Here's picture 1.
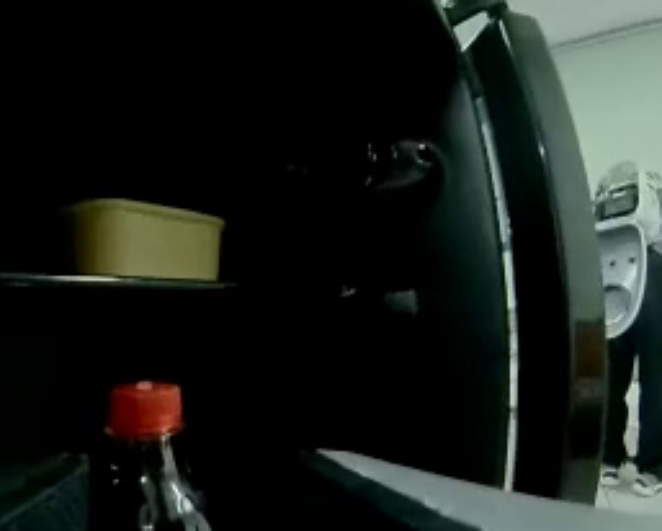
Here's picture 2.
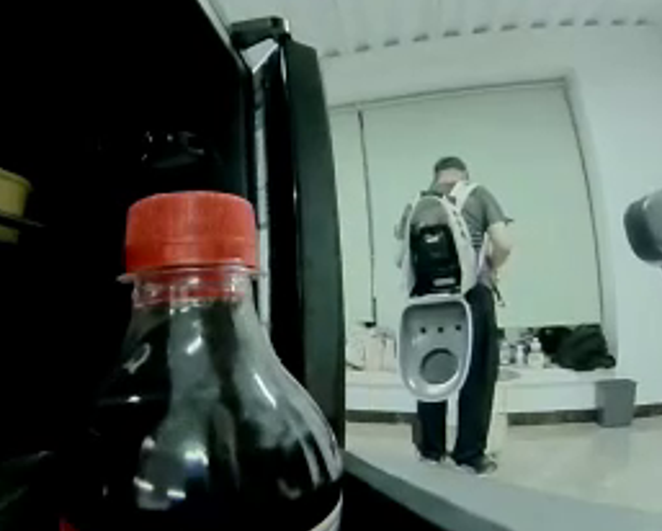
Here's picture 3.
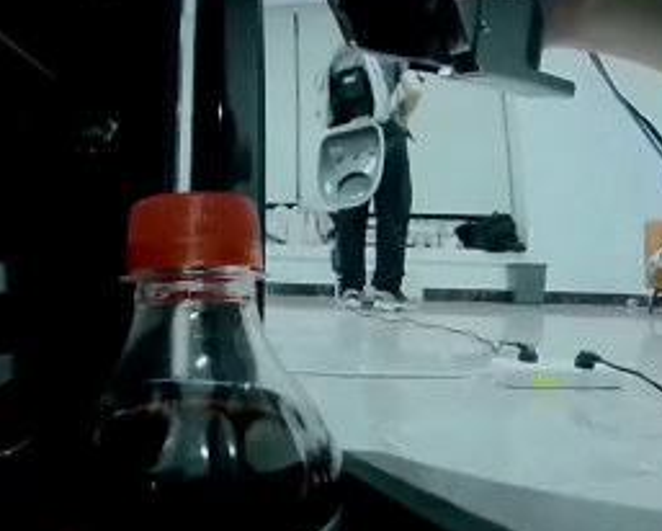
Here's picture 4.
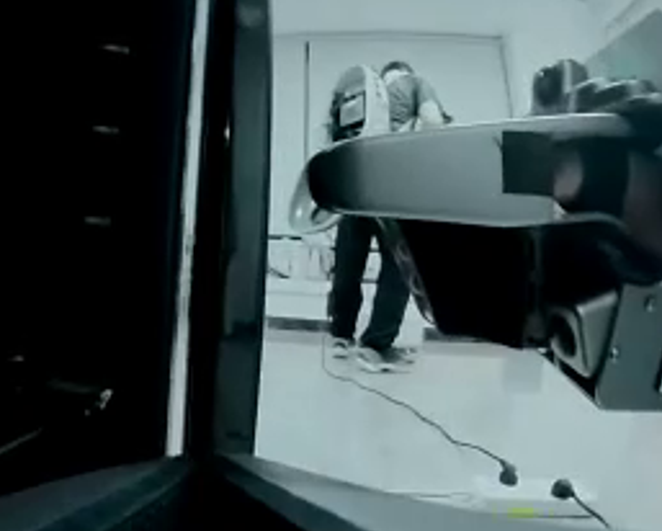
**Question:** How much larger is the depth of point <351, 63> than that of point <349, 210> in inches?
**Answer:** 127.0 inches

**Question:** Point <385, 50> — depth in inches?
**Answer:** 132.3 inches

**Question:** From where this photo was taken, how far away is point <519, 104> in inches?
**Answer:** 129.6 inches

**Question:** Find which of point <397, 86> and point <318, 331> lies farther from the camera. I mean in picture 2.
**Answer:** point <397, 86>

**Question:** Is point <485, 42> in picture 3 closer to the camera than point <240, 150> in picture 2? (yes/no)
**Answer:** yes

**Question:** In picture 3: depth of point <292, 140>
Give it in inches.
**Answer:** 130.4 inches

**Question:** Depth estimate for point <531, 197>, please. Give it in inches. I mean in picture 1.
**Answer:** 9.4 inches

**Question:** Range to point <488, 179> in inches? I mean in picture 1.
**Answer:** 9.3 inches

